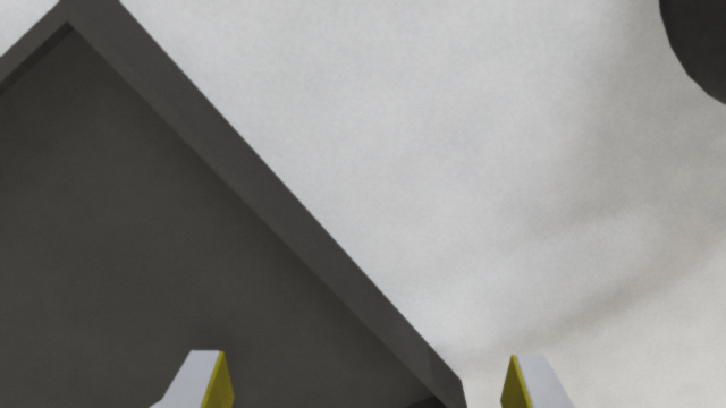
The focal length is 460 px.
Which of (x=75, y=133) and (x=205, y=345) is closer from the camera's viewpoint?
(x=75, y=133)

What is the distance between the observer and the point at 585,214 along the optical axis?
10.5 cm

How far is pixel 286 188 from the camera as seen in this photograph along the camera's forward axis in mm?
99

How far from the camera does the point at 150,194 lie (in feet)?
0.317

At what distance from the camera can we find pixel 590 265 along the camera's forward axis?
0.114 m

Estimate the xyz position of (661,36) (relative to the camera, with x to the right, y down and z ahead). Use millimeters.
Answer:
(54, -30, 84)

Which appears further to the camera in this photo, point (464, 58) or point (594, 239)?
point (594, 239)

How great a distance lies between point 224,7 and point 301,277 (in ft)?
0.198

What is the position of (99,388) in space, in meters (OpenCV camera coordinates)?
(-0.075, 0.053, 0.132)

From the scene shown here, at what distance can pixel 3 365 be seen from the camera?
12.6 centimetres

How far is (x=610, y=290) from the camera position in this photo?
118mm

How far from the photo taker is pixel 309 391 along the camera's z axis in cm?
13.4

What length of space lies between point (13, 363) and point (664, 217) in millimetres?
170

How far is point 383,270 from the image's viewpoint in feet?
0.372

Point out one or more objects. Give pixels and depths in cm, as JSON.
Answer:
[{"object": "tray", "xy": [170, 244], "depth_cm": 10.4}]

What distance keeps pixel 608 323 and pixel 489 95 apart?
0.077 meters

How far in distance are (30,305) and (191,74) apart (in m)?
0.075

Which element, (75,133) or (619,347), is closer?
(75,133)
